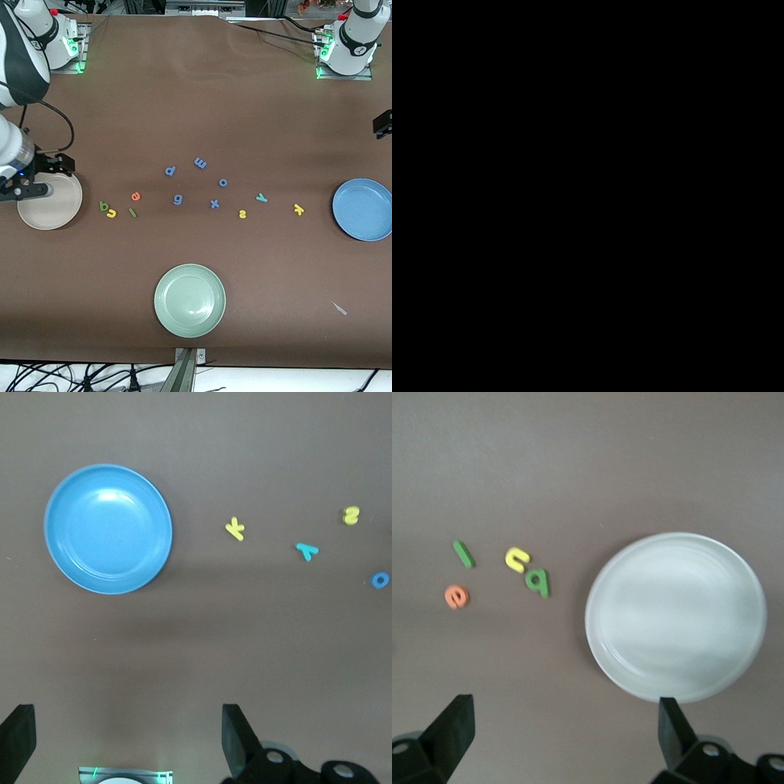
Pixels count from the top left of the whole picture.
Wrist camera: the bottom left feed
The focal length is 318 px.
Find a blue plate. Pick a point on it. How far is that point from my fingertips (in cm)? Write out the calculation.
Where the fingertips would meet: pixel (129, 711), depth ≈ 16.4 cm
Blue plate: pixel (108, 528), depth ≈ 50.2 cm
Forward = object depth - fingertip depth = 50.2 - 16.4 = 33.8 cm
Right of the fingertips ≈ -5.5 cm
Down from the fingertips ≈ -16.2 cm
Total distance = √(forward² + right² + down²) = √(33.8² + (-5.5)² + (-16.2)²) = 37.9 cm
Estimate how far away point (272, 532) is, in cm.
49.1
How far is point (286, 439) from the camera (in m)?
0.454
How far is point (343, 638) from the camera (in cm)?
53.2
